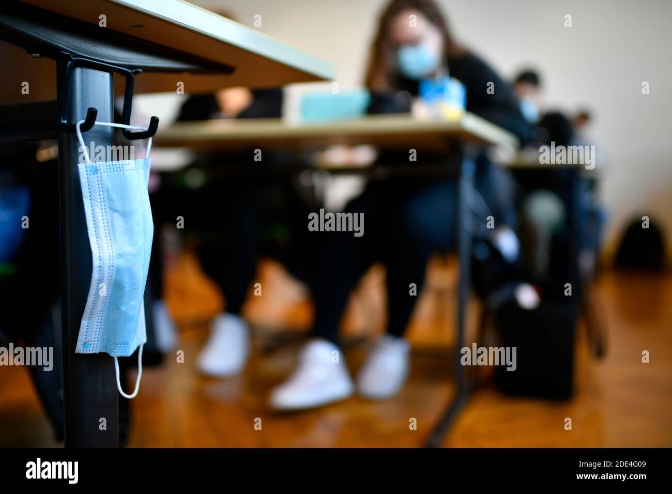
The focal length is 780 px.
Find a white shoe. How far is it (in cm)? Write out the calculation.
Location: (315, 379)
Edges: (275, 409), (342, 357)
Size in pixels = √((342 − 275)² + (409 − 357)²) = 85 px
Actual size ≈ 26.0 cm
Depth = focal length × actual size / size in pixels = 780 × 26.0 / 85 = 238.6 cm
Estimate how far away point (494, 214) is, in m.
2.654
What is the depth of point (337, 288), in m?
2.523
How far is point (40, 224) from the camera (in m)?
1.904
